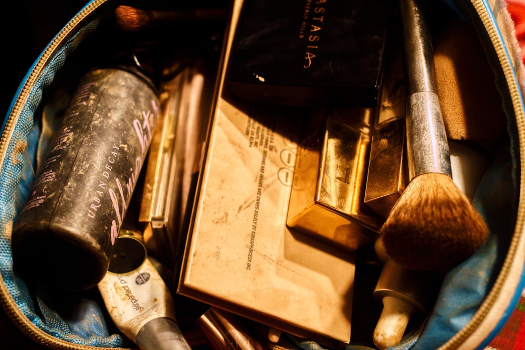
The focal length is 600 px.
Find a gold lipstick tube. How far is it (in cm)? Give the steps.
Pixel: (388, 141)
Endpoints: (381, 217), (397, 47)
Span in the image = sqrt((397 - 381)^2 + (217 - 47)^2) = 171 px
Physical span ≈ 8.9 cm
Distance from the camera = focal length * physical span / span in the image = 600 * 8.9 / 171 = 31.2 cm
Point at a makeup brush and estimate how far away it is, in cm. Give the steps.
Pixel: (162, 16)
Endpoints: (115, 18), (225, 14)
Span in the image = sqrt((225 - 115)^2 + (18 - 14)^2) = 110 px
Physical span ≈ 6.3 cm
Distance from the camera = focal length * physical span / span in the image = 600 * 6.3 / 110 = 34.4 cm
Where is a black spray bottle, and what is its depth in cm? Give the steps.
Pixel: (86, 181)
Endpoints: (45, 284), (130, 71)
Span in the image = sqrt((130 - 45)^2 + (284 - 71)^2) = 229 px
Physical span ≈ 11.2 cm
Distance from the camera = focal length * physical span / span in the image = 600 * 11.2 / 229 = 29.3 cm
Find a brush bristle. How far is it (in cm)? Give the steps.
Pixel: (432, 225)
Endpoints: (384, 245), (474, 209)
Span in the image = sqrt((474 - 384)^2 + (245 - 209)^2) = 97 px
Physical span ≈ 4.3 cm
Distance from the camera = focal length * physical span / span in the image = 600 * 4.3 / 97 = 26.6 cm
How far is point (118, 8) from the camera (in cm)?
32.3
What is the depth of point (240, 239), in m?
0.314
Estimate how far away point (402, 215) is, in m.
0.266
